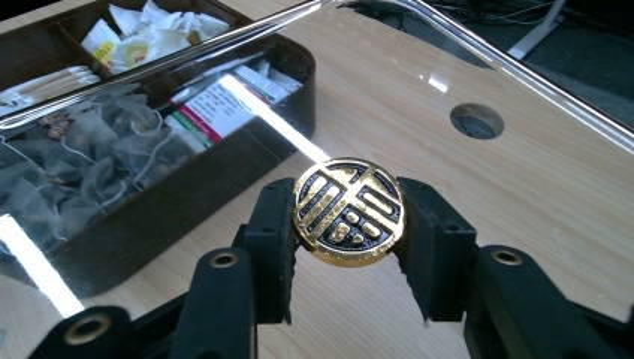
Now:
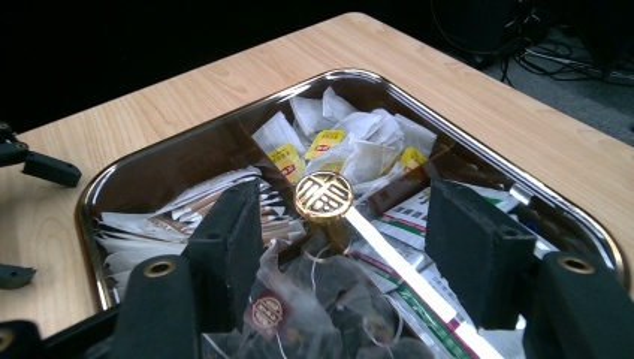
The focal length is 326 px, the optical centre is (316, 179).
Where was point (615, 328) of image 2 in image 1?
on the gripper
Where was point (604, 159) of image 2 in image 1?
[376, 40]
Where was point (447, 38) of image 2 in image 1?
out of view
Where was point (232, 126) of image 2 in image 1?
[56, 32]
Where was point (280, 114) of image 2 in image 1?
[101, 21]
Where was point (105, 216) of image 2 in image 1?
out of view
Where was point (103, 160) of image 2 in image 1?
out of view
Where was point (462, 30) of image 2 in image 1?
out of view
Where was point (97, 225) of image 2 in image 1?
out of view
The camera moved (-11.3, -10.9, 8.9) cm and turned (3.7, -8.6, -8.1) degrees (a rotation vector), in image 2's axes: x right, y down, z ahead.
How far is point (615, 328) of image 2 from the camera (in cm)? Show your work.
Match in image 1: it moves with the camera, so can't triangulate
Depth by eye ≈ 5.0 cm
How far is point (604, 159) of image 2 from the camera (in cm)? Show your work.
Match in image 1: (376, 40)
Lens distortion: small
With the camera's turn undone = (376, 40) rotated by (-3.7, 8.6, 8.1) degrees = (444, 72)
Parallax in x = 444 - 604 = -160 px
Pixels from centre = 444 - 316 = 128 px
Depth = (focal length * move right - pixels from centre * move ahead) / parallax = (326 * (-11.3) - 128 * 8.9) / (-160) = (-3683.8 - 1139.2) / (-160) = -4823 / (-160) = 30.1 cm
